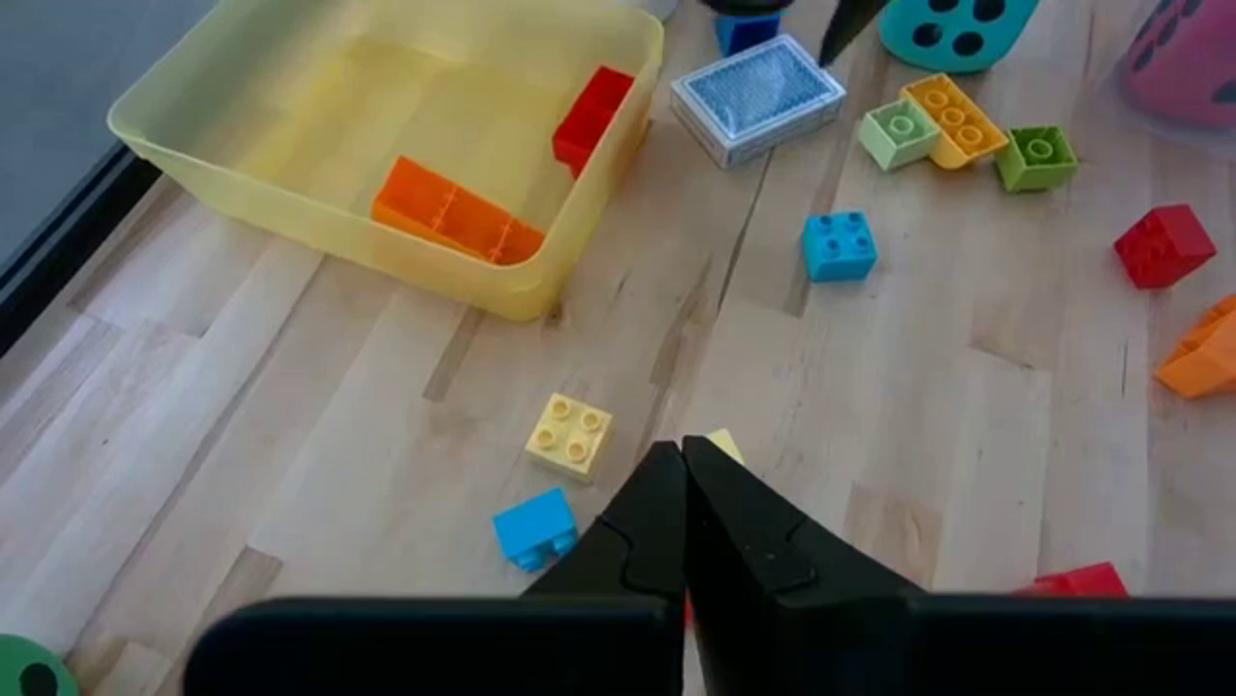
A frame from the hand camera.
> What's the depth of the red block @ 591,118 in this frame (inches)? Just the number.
14.0
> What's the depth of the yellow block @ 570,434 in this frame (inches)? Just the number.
11.6
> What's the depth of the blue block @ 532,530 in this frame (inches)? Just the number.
10.4
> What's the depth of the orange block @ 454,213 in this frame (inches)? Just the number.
12.5
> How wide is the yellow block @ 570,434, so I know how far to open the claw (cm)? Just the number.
3.2
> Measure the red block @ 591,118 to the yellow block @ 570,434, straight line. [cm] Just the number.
18.2
